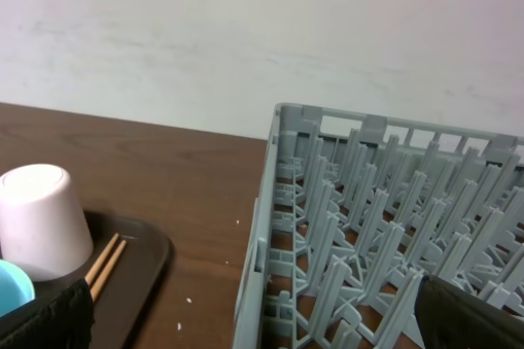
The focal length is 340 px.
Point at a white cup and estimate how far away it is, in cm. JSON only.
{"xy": [46, 245], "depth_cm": 27.8}
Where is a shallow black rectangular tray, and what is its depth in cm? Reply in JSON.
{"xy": [133, 279], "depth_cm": 30.5}
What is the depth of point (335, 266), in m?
0.23
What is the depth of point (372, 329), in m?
0.28
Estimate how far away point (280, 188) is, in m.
0.45
